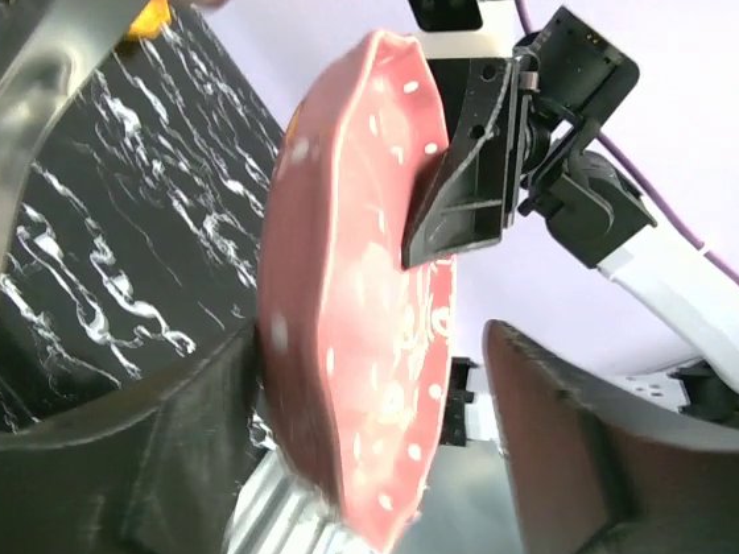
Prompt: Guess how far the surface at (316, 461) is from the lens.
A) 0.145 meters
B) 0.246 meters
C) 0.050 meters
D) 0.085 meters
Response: A

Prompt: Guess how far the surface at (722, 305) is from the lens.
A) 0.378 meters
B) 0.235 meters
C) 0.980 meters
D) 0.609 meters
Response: A

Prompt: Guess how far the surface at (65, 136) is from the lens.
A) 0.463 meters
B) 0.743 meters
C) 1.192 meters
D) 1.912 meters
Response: A

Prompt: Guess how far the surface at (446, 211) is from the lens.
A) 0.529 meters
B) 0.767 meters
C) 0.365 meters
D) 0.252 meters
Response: D

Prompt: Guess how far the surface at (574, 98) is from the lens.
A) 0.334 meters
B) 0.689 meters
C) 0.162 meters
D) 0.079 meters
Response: A

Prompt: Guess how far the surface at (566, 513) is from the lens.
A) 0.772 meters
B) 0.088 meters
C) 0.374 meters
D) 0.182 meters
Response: B

